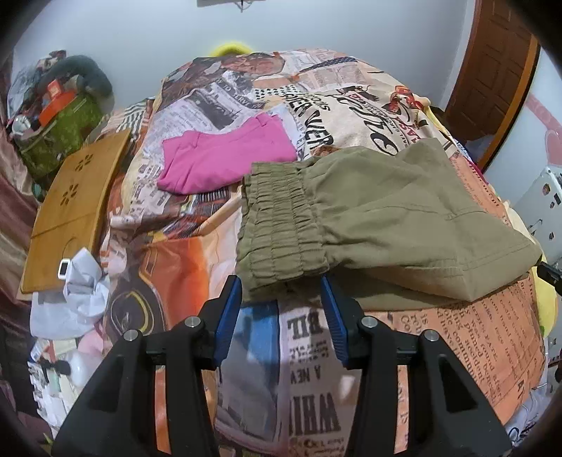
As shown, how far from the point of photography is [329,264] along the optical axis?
134 millimetres

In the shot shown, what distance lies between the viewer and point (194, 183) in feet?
1.083

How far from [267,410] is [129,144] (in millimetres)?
731

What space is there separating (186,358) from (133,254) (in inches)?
10.43

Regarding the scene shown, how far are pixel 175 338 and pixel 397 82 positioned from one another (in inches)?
29.01

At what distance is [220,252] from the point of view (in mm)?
272

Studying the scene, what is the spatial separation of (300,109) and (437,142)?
0.291 metres

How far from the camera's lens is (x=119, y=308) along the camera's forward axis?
0.212m

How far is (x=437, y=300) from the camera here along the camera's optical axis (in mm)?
132

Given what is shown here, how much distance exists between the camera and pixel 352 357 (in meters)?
0.063

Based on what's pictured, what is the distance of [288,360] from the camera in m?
0.137

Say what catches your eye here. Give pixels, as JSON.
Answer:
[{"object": "bed", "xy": [492, 334]}, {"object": "olive pants", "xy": [379, 218]}]

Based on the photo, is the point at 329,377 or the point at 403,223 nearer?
the point at 329,377

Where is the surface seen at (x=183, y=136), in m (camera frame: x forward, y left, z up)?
(0.396, 0.208, 0.191)

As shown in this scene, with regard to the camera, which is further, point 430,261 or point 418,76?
point 418,76

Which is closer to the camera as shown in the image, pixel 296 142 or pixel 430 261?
pixel 430 261

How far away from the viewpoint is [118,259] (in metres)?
0.257

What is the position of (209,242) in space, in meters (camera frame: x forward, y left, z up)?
(0.287, 0.100, -0.022)
